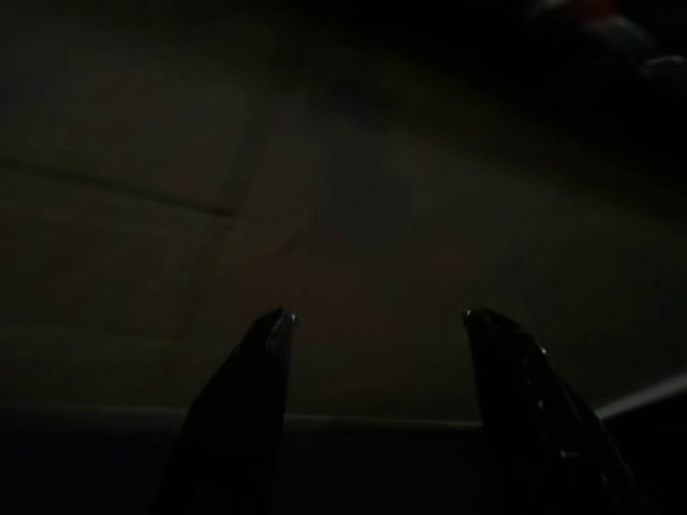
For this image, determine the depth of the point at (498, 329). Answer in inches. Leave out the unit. 3.7
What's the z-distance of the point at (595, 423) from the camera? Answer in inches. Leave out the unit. 2.8
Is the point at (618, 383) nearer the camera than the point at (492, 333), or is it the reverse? point at (492, 333)
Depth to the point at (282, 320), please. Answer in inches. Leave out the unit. 4.0
